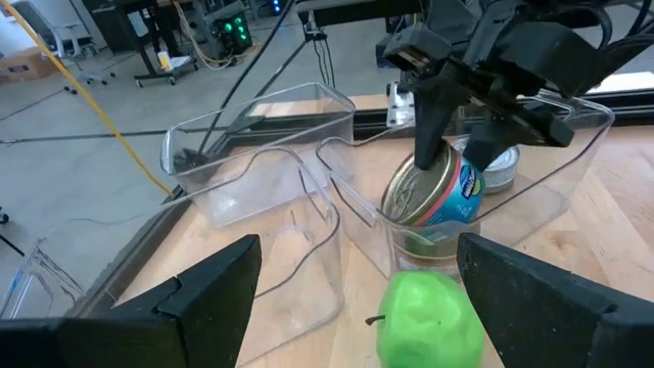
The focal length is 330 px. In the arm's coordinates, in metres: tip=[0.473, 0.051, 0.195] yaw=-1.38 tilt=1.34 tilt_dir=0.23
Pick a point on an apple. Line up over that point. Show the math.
Apple: at (429, 322)
Going straight down, the gripper lands: below the image
Error right in the image ≈ 0.034 m
Error up in the image ≈ 0.046 m
Image right, in the arm's axes = (cos(yaw), sin(yaw)) = (cos(-1.38), sin(-1.38)) = (0.190, -0.982)
Image up, in the arm's axes = (-sin(yaw), cos(yaw)) = (0.982, 0.190)
Move = error right · image right + error up · image up = 0.034 · (0.190, -0.982) + 0.046 · (0.982, 0.190) = (0.052, -0.025) m
New position = tip + move = (0.473, 0.051) + (0.052, -0.025) = (0.525, 0.026) m
Length of the move = √(0.052² + (-0.025)²) = 0.058 m
Already lined up (within 0.02 m)? 0.058 ≥ 0.02, so no
